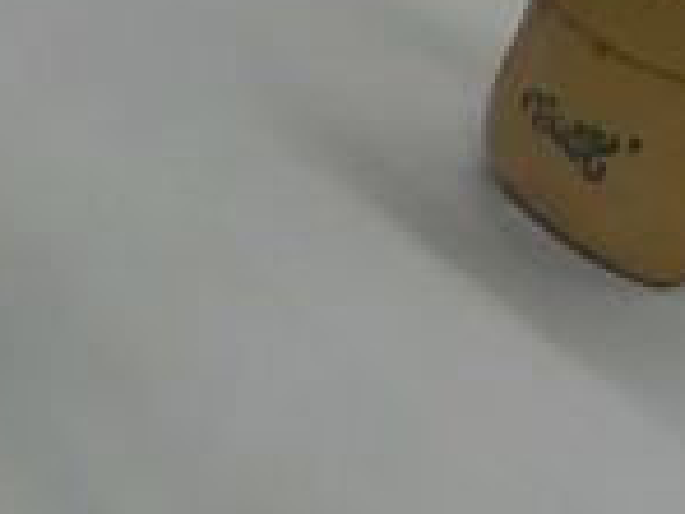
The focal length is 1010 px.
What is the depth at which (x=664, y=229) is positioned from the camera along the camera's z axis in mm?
248

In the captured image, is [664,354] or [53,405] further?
[664,354]

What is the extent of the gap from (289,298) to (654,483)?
0.096 meters

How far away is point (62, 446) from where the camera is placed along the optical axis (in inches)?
8.21

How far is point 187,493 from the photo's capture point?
0.201m

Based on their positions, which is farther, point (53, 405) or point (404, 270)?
point (404, 270)

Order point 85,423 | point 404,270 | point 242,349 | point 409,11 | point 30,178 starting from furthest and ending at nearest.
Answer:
1. point 409,11
2. point 30,178
3. point 404,270
4. point 242,349
5. point 85,423

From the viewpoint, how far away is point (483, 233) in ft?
0.900

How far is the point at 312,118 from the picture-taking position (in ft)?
1.036

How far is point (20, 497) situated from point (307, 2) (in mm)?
234

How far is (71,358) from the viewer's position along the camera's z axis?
229 millimetres

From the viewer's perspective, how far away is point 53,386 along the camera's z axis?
22.2 cm

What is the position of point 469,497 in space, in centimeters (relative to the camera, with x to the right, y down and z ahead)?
(2.6, 5.0, 20.4)

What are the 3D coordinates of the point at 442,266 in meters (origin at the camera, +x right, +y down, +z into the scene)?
(0.026, 0.003, 0.263)

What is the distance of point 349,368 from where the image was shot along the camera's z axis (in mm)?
232

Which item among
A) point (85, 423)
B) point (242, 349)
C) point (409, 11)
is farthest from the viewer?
point (409, 11)

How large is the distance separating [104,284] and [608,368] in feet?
0.406

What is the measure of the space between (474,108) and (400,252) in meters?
0.078

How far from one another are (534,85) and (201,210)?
9.3 cm

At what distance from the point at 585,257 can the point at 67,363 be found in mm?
136

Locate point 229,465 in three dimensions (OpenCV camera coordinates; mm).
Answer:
(-24, 44, 207)

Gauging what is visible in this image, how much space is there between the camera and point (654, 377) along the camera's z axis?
0.770 feet

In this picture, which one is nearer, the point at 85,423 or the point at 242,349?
the point at 85,423
